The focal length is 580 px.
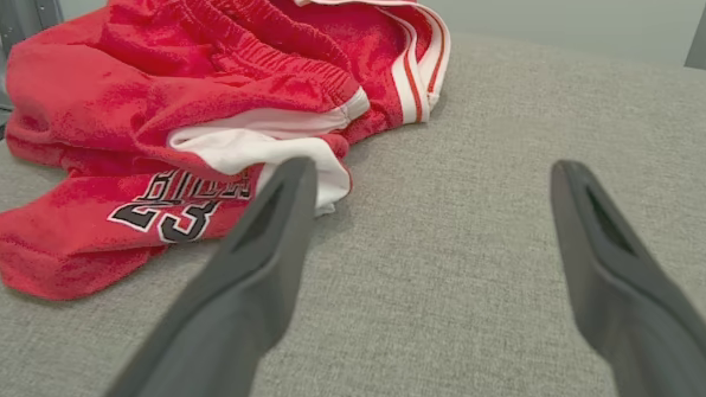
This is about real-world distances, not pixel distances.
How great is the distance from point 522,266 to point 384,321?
67mm

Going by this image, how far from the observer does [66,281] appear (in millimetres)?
239

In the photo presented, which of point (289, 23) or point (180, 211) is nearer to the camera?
point (180, 211)

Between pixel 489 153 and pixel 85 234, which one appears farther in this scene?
pixel 489 153

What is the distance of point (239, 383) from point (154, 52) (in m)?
0.291

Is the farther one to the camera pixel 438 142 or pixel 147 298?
pixel 438 142

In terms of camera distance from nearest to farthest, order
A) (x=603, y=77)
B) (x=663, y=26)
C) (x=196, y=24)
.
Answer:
(x=196, y=24) < (x=603, y=77) < (x=663, y=26)

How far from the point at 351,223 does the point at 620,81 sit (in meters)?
0.249

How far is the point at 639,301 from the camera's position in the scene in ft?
0.236

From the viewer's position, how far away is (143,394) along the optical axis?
6.7 centimetres

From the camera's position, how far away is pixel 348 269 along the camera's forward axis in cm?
25.3

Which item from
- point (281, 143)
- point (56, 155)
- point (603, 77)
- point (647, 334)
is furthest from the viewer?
point (603, 77)

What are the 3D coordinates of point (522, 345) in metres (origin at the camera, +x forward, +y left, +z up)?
(0.223, -0.066, -0.057)

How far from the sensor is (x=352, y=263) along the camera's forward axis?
0.837 feet

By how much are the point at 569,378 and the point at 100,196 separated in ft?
0.674

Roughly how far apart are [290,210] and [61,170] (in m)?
0.264

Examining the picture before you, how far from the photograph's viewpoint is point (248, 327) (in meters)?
0.079

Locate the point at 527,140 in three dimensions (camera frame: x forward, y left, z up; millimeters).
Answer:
(323, -101, 34)

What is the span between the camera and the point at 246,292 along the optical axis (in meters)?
0.079

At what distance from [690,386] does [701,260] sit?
8.82 inches

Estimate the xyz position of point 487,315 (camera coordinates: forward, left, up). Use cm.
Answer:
(23.3, -5.5, -4.7)

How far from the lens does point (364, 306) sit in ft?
0.784

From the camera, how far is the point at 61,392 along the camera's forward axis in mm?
218
